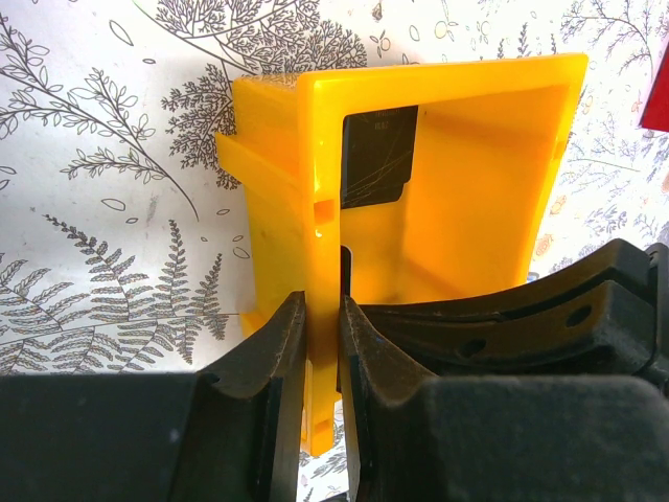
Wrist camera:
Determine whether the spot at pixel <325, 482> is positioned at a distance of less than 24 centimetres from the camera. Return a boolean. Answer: false
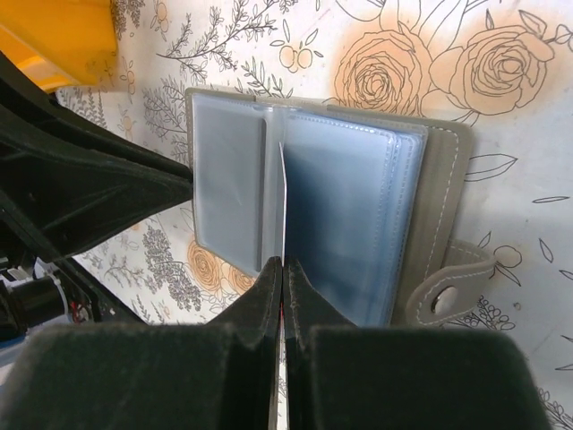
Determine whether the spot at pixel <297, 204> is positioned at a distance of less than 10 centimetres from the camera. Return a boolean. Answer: false
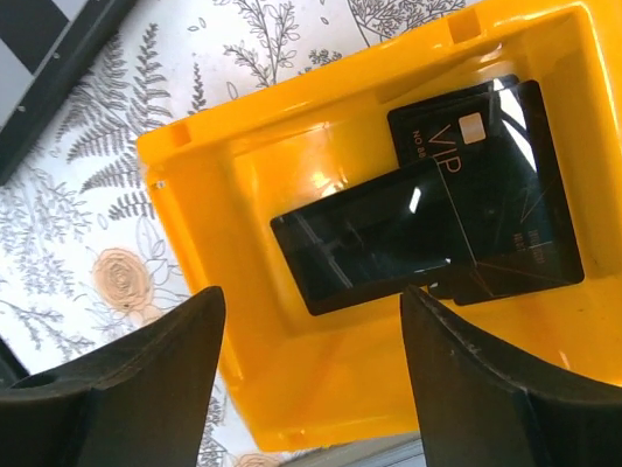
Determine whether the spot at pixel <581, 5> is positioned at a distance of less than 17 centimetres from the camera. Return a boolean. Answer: true
